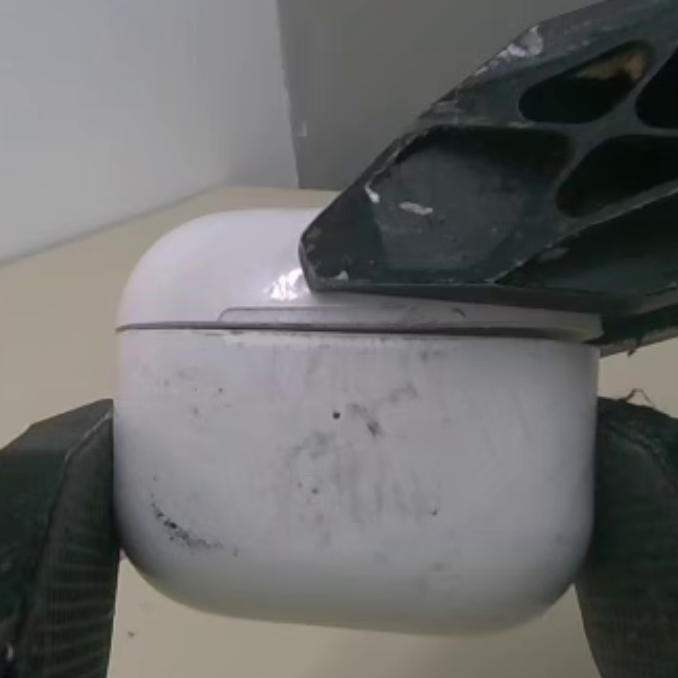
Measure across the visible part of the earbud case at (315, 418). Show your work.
True span ~ 4.8 cm
Endpoints: (113, 408), (594, 432)
Span in pixels = sqrt((594 - 113)**2 + (432 - 408)**2) = 482 px
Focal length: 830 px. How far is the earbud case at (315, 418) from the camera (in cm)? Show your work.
Depth = focal length * true span / span in pixels = 830 * 4.8 / 482 = 8.3 cm
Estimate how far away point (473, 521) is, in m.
0.08
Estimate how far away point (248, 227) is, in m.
0.09
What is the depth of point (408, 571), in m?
0.08
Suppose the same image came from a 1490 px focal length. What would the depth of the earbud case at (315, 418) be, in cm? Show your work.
Depth = focal length * true span / span in pixels = 1490 * 4.8 / 482 = 14.8 cm
